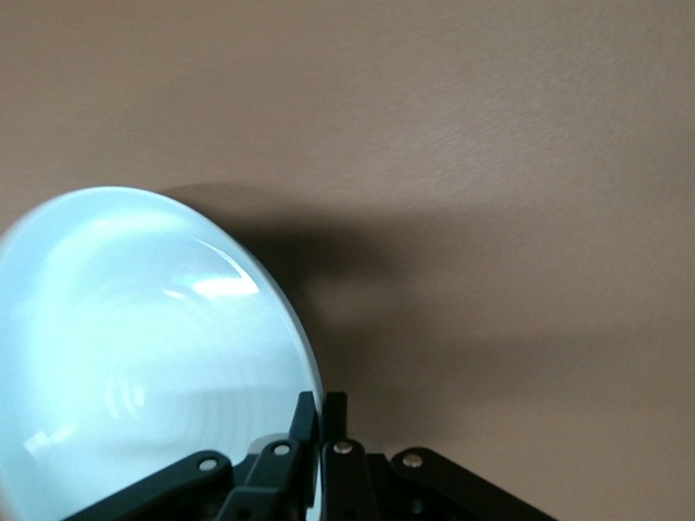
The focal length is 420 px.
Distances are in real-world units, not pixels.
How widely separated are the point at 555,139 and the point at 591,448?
13.6 centimetres

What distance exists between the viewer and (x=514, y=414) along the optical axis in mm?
187

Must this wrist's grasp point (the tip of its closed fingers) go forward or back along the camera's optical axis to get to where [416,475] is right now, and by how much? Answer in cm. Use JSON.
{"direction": "back", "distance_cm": 6.1}

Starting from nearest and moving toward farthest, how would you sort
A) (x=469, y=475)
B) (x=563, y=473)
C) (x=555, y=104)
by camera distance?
(x=469, y=475) → (x=555, y=104) → (x=563, y=473)

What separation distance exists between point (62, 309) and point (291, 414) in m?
0.118

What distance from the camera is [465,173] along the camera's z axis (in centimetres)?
17.5

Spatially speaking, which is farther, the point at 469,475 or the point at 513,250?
the point at 513,250

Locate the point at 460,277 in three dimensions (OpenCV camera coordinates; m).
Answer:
(0.048, 0.006, 0.181)

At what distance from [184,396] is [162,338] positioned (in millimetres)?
28

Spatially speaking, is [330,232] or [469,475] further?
[330,232]

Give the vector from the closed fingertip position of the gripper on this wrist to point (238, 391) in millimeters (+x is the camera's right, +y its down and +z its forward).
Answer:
(-37, -4, 17)

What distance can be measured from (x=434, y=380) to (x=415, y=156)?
0.099 m

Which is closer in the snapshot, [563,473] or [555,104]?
[555,104]

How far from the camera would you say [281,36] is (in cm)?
17.5

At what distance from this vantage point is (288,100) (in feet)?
0.585

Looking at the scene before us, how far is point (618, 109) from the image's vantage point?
0.539 ft

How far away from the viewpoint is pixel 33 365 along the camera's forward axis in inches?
7.77

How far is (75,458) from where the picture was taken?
0.651 ft

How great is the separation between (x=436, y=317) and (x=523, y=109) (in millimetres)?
94

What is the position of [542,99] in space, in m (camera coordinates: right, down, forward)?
(0.077, -0.065, 0.167)

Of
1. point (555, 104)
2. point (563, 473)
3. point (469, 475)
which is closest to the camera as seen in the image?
point (469, 475)

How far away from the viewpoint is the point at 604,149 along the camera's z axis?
0.167 m

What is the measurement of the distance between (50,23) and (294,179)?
0.424 feet

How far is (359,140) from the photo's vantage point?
0.177 m

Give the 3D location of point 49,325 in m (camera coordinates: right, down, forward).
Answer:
(-0.141, 0.029, 0.195)

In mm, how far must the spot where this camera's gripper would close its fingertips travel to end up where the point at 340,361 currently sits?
34

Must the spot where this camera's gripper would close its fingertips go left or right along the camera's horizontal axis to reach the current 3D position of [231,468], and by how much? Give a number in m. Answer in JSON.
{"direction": "left", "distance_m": 0.021}
